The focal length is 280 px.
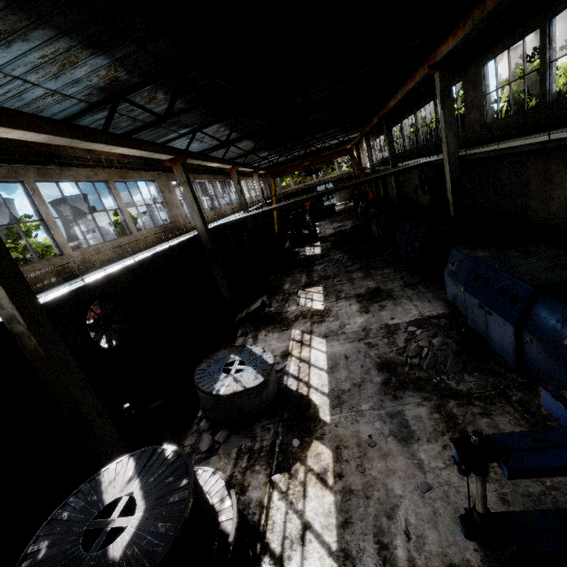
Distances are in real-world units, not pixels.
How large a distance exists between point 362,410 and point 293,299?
761cm

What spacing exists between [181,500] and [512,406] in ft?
19.0

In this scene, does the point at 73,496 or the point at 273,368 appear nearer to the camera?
the point at 73,496

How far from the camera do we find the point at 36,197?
968 centimetres

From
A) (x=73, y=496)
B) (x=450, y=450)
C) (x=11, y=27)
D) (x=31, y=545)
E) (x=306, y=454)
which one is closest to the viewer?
(x=31, y=545)

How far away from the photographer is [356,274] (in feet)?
46.5

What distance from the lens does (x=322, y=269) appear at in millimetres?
16547

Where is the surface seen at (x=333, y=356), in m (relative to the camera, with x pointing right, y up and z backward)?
(1.47, -2.14, -8.30)

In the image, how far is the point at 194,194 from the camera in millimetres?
14609

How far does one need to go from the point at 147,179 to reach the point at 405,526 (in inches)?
715

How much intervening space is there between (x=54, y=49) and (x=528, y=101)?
3014cm

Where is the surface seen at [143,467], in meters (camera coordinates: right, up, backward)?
(-2.04, -2.67, -4.11)

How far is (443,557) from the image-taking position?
3619mm

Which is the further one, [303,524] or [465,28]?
[465,28]

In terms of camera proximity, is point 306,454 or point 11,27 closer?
point 306,454

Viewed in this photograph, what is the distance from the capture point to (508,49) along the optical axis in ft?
38.6

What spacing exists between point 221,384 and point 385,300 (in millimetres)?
6788

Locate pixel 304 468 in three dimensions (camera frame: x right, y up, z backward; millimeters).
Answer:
(390, -3459, -5309)

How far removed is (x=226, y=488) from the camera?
4410 millimetres

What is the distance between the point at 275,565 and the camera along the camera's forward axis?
4.05m

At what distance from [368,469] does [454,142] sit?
13356 mm

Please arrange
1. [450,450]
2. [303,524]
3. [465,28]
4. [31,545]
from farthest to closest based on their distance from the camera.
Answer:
[465,28]
[450,450]
[303,524]
[31,545]

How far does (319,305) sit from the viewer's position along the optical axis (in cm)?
1199
